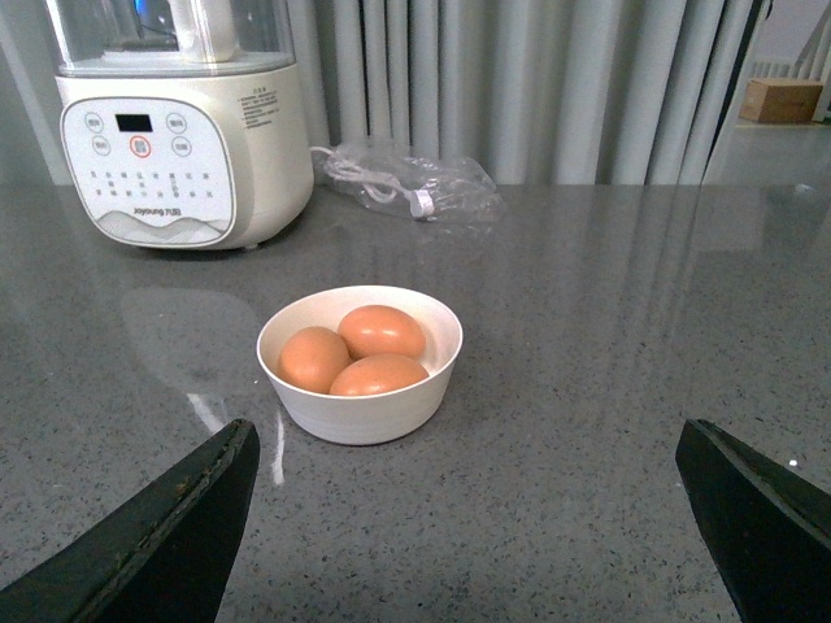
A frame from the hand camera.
How far is the top egg at (373, 330) laterally from where the fingertips are?
left 35 mm
Along the direction of approach, how far does the white kitchen appliance lie ahead of the tips?
365 mm
Would the top egg at (373, 330) remain out ahead of the end effector after it moves 100 mm forward? (Y/N)
Y
